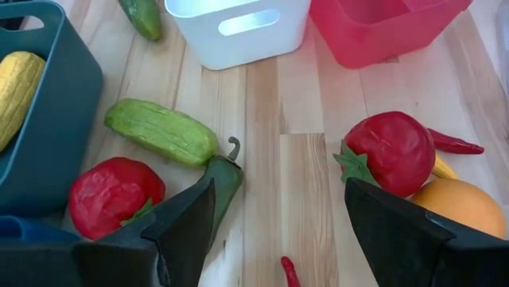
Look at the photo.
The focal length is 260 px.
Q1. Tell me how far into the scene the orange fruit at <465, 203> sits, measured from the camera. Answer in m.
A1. The depth is 0.170 m.

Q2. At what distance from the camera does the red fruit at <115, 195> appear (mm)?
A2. The camera is 186 mm from the red fruit at <115, 195>.

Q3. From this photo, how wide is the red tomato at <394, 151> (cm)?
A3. Roughly 5.1 cm.

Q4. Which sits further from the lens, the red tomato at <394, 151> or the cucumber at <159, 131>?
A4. The cucumber.

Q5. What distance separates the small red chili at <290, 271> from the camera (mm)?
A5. Somewhere near 204 mm.

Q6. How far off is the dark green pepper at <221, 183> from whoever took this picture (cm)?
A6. Roughly 21.0 cm from the viewpoint.

